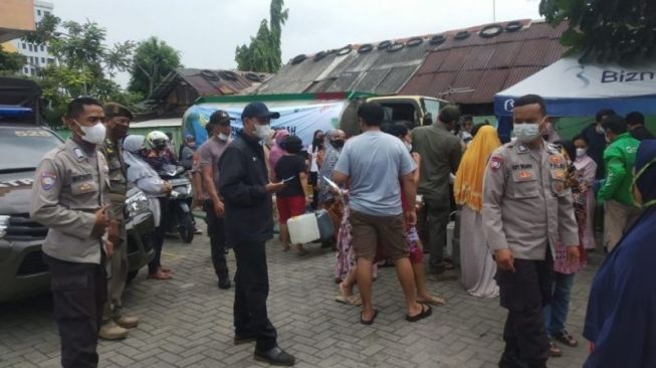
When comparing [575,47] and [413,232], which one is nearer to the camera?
[413,232]

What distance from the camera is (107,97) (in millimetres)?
23938

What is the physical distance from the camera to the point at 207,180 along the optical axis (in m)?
5.45

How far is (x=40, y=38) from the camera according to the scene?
24828 millimetres

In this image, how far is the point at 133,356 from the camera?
4078 mm

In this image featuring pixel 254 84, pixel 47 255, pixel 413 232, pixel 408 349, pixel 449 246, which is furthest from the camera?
pixel 254 84

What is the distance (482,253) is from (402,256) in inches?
44.4

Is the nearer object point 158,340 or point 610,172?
point 158,340

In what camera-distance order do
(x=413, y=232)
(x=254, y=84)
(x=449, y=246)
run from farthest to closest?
(x=254, y=84) → (x=449, y=246) → (x=413, y=232)

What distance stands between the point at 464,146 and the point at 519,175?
273 cm

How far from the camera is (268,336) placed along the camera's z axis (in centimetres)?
386

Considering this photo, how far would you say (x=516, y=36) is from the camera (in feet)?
52.2

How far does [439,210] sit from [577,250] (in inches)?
95.5

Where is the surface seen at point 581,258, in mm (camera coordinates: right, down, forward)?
(1942, 574, 4031)

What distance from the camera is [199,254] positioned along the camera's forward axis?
738cm

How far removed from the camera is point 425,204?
5.92 meters

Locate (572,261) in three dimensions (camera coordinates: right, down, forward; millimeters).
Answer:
(1648, 526, 3549)

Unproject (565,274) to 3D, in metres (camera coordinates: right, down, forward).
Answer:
(1.76, 0.68, 3.91)

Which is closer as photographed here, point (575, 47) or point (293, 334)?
point (293, 334)

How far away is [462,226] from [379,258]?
43.9 inches

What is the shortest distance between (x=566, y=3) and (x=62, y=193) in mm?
6532

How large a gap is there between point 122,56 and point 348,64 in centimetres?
1282

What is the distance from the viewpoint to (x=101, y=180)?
3424 mm
